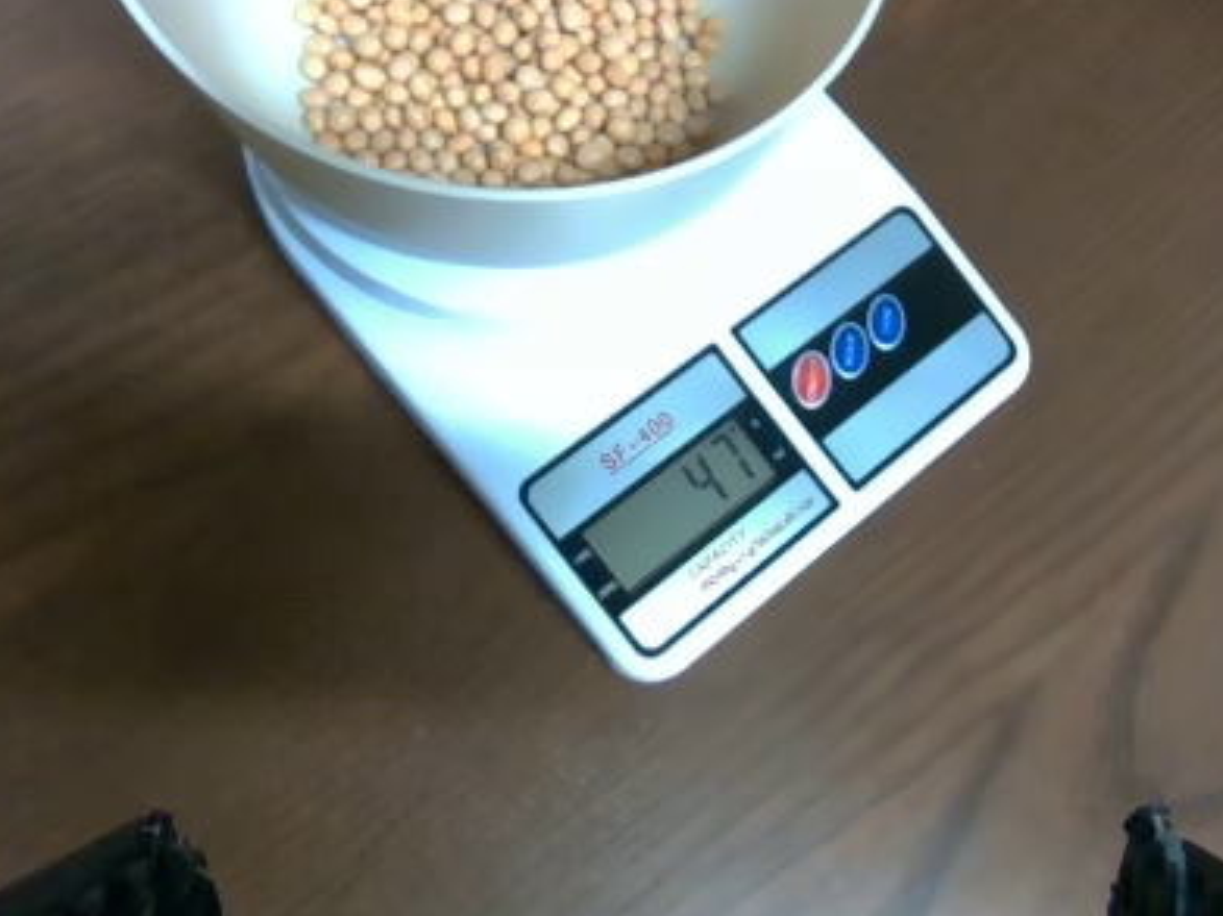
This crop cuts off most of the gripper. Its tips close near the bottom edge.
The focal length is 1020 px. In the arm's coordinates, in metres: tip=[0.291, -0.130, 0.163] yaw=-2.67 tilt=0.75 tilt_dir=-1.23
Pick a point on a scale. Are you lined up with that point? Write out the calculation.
Scale: at (683, 395)
Where the gripper would land if lowered vertically: (581, 849)
Gap right in the image ≈ 0.022 m
Gap up in the image ≈ 0.117 m
Image right, in the arm's axes = (cos(yaw), sin(yaw)) = (cos(-2.67), sin(-2.67)) = (-0.891, -0.454)
Image up, in the arm's axes = (-sin(yaw), cos(yaw)) = (0.454, -0.891)
Move = gap right × image right + gap up × image up = 0.022 × (-0.891, -0.454) + 0.117 × (0.454, -0.891) = (0.034, -0.114) m
New position = tip + move = (0.291, -0.130) + (0.034, -0.114) = (0.325, -0.244) m
Length of the move = √(0.034² + (-0.114)²) = 0.119 m
Lined up (within 0.02 m)? 0.119 ≥ 0.02, so no
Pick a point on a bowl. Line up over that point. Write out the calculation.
Bowl: at (567, 229)
Where the gripper would land if lowered vertically: (581, 849)
Gap right in the image ≈ -0.011 m
Gap up in the image ≈ 0.121 m
Image right, in the arm's axes = (cos(yaw), sin(yaw)) = (cos(-2.67), sin(-2.67)) = (-0.891, -0.454)
Image up, in the arm's axes = (-sin(yaw), cos(yaw)) = (0.454, -0.891)
Move = gap right × image right + gap up × image up = -0.011 × (-0.891, -0.454) + 0.121 × (0.454, -0.891) = (0.065, -0.103) m
New position = tip + move = (0.291, -0.130) + (0.065, -0.103) = (0.356, -0.233) m
Length of the move = √(0.065² + (-0.103)²) = 0.122 m
Lined up before the move (within 0.02 m)? 0.122 ≥ 0.02, so no
